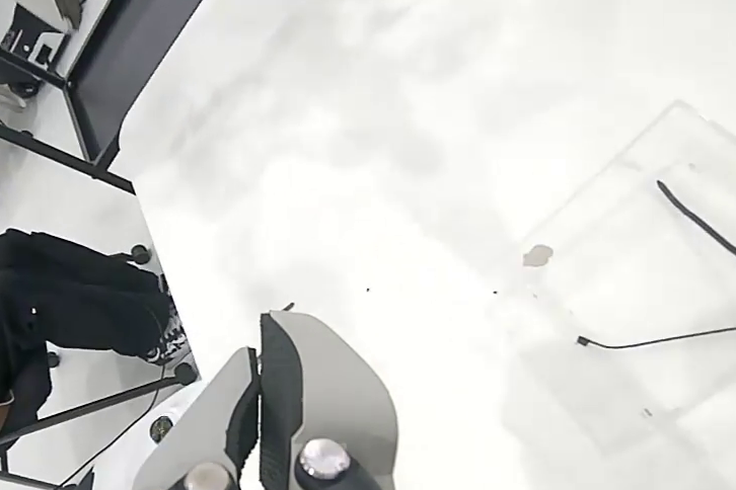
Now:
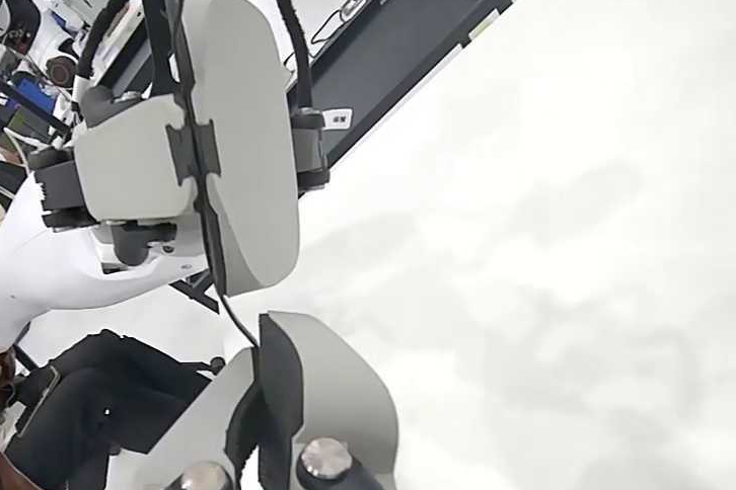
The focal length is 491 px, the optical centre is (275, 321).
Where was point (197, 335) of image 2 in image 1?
[119, 225]
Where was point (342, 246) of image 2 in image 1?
[237, 66]
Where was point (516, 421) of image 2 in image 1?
[419, 179]
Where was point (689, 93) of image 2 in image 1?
out of view
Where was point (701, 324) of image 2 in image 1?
[570, 49]
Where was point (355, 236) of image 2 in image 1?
[248, 52]
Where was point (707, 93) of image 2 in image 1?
out of view
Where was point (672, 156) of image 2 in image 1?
out of view
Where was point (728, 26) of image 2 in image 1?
out of view
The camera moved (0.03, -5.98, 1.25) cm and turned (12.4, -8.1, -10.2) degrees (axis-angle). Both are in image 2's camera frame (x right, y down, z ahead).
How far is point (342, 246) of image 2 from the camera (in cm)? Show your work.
Match in image 1: (237, 66)
Lens distortion: too large to triangulate
Depth: about 44.5 cm
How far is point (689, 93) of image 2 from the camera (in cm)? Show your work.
Match in image 1: out of view, so can't triangulate
Depth: about 27.8 cm
